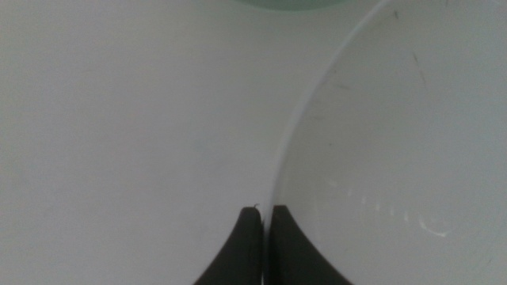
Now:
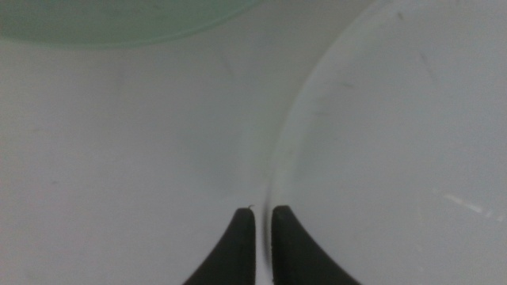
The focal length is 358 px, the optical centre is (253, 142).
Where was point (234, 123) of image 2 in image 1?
[321, 69]
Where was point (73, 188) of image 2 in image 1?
[234, 93]
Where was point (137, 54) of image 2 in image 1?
[277, 24]
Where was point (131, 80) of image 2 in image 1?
[271, 37]
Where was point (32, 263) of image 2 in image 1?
[205, 134]
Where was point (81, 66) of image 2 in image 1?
[249, 27]
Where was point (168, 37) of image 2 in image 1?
[293, 17]
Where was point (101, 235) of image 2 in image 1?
[244, 124]
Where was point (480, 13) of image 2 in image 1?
[462, 21]
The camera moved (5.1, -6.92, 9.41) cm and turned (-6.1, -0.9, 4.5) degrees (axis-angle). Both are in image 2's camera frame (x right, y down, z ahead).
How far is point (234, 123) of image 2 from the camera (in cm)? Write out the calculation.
Same point in image 1: (321, 69)
Lens distortion: small
With the camera's turn undone = (321, 69) rotated by (6.1, 0.9, -4.5) degrees = (321, 22)
Shift in y = 22 - 123 = -101 px
Pixels from centre = 22 - 142 = -120 px
Depth = (focal length * move down - pixels from centre * move ahead) / shift = (358 * (-6.92) - (-120) * 9.41) / (-101) = (-2477.36 - (-1129.2)) / (-101) = -1348.16 / (-101) = 13.3 cm
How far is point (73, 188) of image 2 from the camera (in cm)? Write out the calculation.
Same point in image 1: (234, 93)
Lens distortion: small
With the camera's turn undone = (234, 93) rotated by (6.1, 0.9, -4.5) degrees = (234, 55)
Shift in x = 234 - 73 = 161 px
Pixels from centre = 234 - 253 = -19 px
Depth = (focal length * move right - pixels from centre * move ahead) / shift = (358 * 5.1 - (-19) * 9.41) / 161 = (1825.8 - (-178.79)) / 161 = 2004.59 / 161 = 12.5 cm
